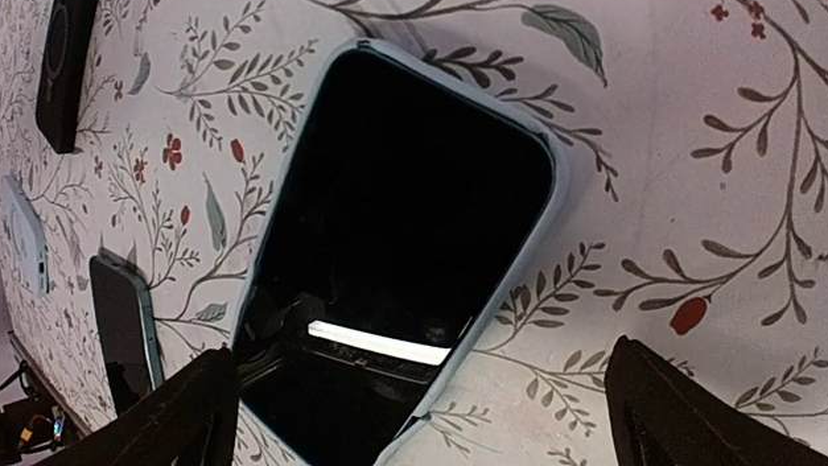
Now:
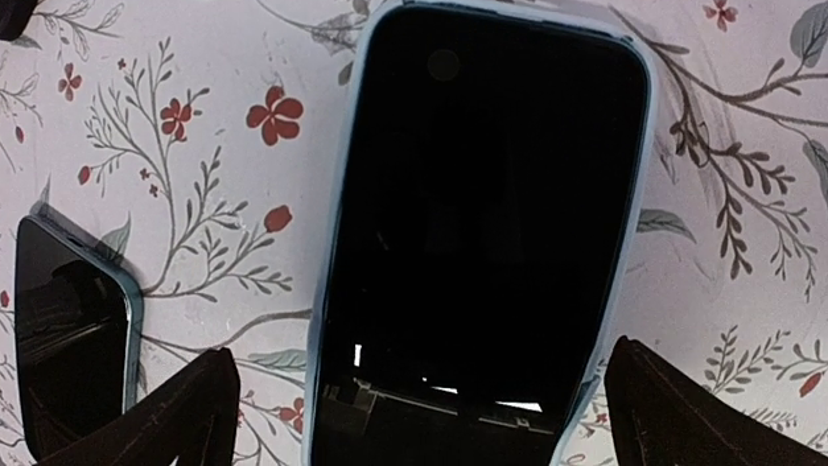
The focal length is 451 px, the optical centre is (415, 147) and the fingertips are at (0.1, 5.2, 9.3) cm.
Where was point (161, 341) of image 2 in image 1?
[161, 318]
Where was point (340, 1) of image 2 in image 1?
[182, 70]
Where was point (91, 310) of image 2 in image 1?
[124, 305]
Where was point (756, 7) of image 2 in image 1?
out of view
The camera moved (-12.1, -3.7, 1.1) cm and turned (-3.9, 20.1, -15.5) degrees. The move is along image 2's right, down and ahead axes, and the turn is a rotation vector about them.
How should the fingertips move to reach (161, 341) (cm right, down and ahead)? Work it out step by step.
Match in image 1: (161, 318)
Lens distortion: too large to triangulate
Depth ≈ 13.1 cm
Right of the camera ≈ -8.9 cm
Down from the camera ≈ 6.8 cm
Offset = (right, down, depth) - fingertips = (-8.9, 6.8, 13.1) - (0.1, 5.2, 9.3) = (-9.0, 1.6, 3.8) cm
Between the fingers? no
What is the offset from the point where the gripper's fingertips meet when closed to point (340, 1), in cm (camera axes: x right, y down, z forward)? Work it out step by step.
Match in image 1: (182, 70)
Lens distortion: too large to triangulate
Depth ≈ 12.0 cm
Right of the camera ≈ -2.1 cm
Down from the camera ≈ -4.0 cm
Offset = (right, down, depth) - fingertips = (-2.1, -4.0, 12.0) - (0.1, 5.2, 9.3) = (-2.2, -9.2, 2.7) cm
Between the fingers? no
